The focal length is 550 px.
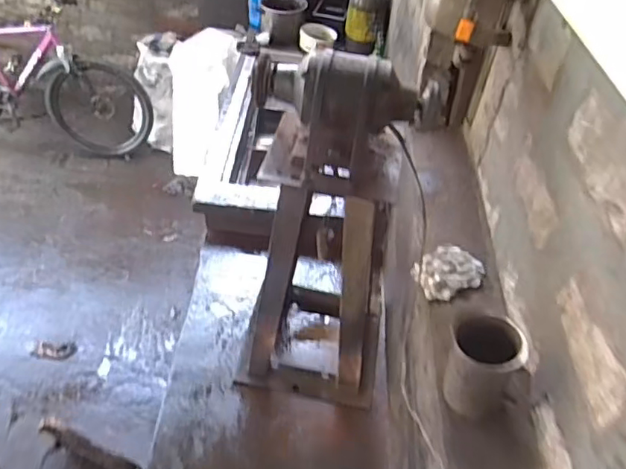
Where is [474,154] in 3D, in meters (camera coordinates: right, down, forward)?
(0.504, -0.250, 1.718)

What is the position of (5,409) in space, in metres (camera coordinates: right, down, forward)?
(-0.937, 0.535, 1.676)

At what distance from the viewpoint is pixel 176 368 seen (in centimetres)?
177.1

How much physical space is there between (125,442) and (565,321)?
6.487 feet

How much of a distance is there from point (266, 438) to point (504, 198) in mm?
970

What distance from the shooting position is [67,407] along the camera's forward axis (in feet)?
8.449

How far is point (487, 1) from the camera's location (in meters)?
1.214

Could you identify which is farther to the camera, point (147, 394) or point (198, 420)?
point (147, 394)

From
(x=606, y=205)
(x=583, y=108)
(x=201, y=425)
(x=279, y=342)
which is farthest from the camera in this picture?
(x=279, y=342)

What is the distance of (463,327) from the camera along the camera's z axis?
3.353 ft

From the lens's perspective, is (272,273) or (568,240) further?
(272,273)

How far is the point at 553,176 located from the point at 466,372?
1.501 ft

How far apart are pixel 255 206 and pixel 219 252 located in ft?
0.773

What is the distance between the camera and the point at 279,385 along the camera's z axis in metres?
1.759

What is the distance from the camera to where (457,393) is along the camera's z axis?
1086 mm

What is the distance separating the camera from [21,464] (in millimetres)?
1517

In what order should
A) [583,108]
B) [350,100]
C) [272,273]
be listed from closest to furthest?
1. [583,108]
2. [350,100]
3. [272,273]

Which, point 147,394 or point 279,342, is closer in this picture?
point 279,342

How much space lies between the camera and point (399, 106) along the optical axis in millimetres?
1121

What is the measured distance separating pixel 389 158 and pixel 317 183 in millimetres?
203

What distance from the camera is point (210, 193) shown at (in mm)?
2178

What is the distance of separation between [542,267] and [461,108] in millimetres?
855

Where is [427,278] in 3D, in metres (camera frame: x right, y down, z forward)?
(0.289, 0.112, 1.388)
